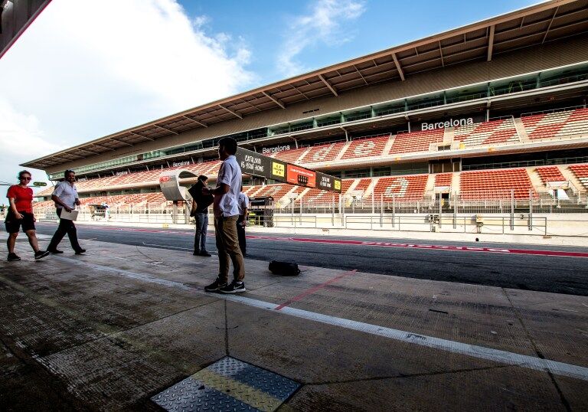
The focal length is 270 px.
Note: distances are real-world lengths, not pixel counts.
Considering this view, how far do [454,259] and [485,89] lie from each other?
25.0 metres

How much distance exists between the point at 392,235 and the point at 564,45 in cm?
2330

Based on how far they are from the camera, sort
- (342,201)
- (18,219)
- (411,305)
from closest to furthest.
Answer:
1. (411,305)
2. (18,219)
3. (342,201)

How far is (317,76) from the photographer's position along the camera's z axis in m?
26.9

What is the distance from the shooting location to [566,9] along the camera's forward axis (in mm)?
18578

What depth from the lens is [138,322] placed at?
7.25 ft

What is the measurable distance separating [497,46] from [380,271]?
27184 millimetres

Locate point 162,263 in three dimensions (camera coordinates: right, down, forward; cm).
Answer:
(-231, 100, 475)

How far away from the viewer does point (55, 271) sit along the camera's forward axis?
403 cm

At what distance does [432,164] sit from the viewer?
24672 millimetres

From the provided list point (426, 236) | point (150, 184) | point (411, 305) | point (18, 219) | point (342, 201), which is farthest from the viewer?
point (150, 184)

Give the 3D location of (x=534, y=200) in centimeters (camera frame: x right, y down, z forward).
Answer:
(1213, -29, 1362)

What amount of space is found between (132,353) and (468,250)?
823cm

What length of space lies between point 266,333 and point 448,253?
6.38m

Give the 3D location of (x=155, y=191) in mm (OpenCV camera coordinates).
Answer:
(-21938, -2357, 42562)

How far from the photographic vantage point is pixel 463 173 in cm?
2236

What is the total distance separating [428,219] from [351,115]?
18022 millimetres

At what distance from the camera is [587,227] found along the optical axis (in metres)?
12.0

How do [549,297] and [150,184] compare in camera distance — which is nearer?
[549,297]

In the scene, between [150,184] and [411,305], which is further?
[150,184]

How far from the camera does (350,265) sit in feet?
16.5

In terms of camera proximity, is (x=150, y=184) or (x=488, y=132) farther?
(x=150, y=184)

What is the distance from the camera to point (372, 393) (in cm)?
132
